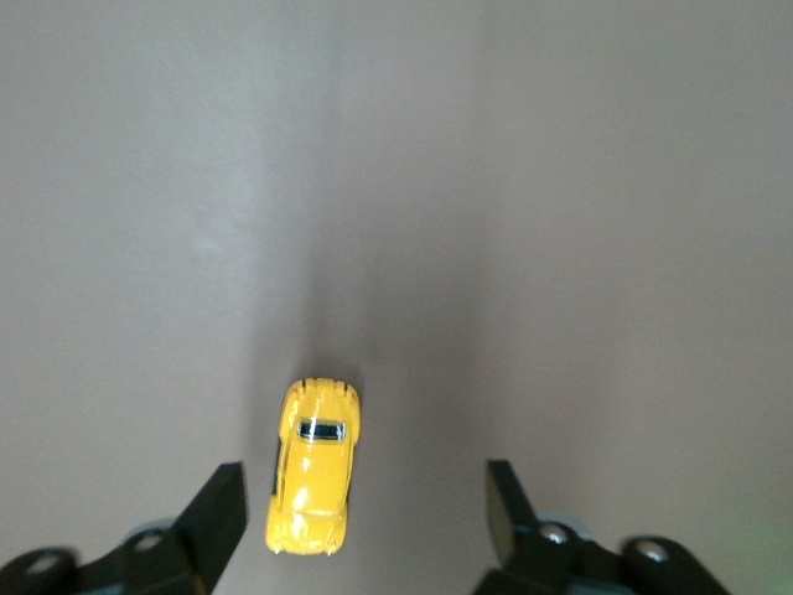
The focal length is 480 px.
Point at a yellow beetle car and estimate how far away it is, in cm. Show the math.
Position in the image: (320, 418)
Opposite edges: (303, 553), (326, 378)
Size in the image = sqrt((326 - 303)^2 + (553 - 378)^2) = 177 px
Actual size ≈ 9.1 cm
Depth = focal length * actual size / size in the image = 480 * 9.1 / 177 = 24.7 cm
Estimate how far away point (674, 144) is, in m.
0.325
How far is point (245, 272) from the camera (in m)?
0.289
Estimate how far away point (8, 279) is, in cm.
26.6
